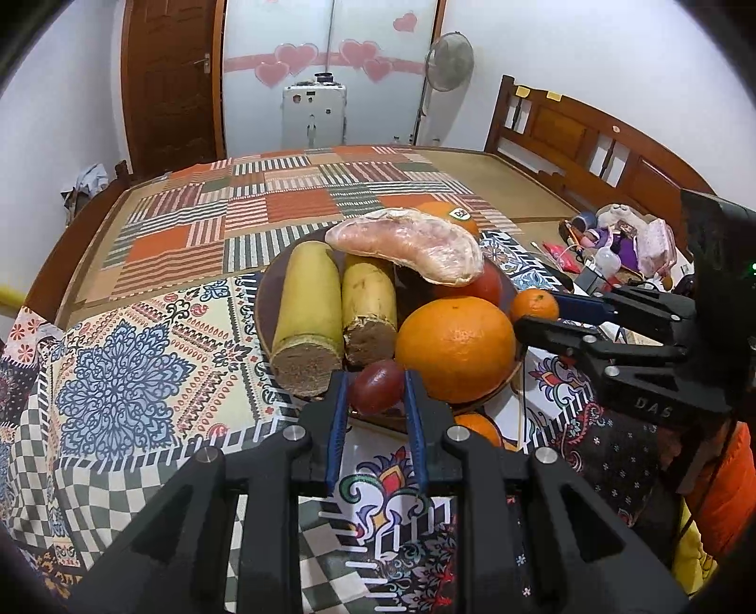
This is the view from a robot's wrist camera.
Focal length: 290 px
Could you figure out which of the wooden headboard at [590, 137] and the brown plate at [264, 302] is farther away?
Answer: wooden headboard
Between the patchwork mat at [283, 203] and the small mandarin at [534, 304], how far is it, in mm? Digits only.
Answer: 710
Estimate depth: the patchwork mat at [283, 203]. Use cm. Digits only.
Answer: 71.6
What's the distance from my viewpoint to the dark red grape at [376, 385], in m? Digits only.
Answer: 0.115
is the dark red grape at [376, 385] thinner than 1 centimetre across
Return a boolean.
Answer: false
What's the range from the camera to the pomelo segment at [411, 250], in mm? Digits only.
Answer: 170
